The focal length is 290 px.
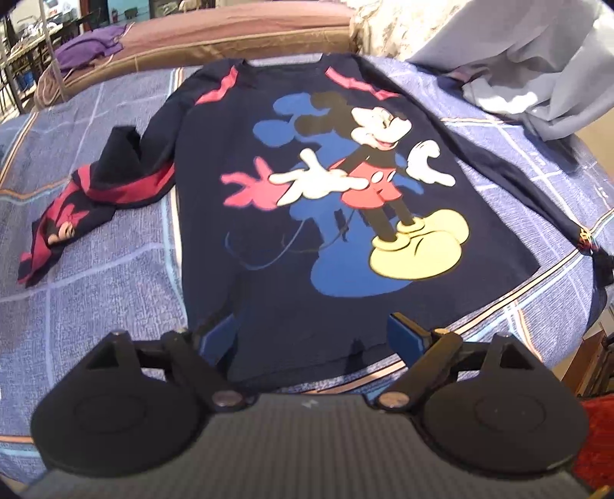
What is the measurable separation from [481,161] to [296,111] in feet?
0.952

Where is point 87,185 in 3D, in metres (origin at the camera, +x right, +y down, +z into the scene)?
(-0.237, -0.066, 0.232)

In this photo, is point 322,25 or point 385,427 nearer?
point 385,427

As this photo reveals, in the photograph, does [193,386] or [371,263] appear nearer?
[193,386]

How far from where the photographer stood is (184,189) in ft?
0.884

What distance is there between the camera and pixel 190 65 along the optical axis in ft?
2.328

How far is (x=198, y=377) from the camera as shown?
0.068 metres

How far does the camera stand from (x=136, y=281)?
214 millimetres

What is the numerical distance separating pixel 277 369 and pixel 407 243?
17.5 cm

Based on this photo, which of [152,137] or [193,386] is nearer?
[193,386]

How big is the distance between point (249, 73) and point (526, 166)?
0.536 meters

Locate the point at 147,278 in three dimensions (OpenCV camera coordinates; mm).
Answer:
(-139, 28, 217)

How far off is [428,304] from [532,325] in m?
0.148

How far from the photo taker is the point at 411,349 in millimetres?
110

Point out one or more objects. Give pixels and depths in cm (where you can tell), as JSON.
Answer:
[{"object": "purple cloth", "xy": [92, 48]}, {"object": "navy long-sleeve shirt", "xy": [307, 238], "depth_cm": 26.4}, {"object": "blue checked bedsheet", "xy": [96, 269], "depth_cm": 21.6}]

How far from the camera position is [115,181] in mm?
233

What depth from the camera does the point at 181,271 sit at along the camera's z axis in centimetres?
22.2

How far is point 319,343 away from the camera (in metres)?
0.208
